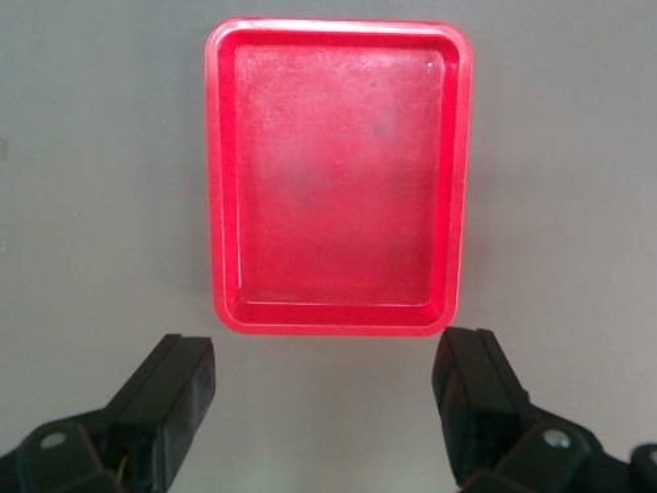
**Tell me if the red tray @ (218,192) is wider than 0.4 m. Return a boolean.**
False

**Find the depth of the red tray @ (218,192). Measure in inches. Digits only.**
20.6

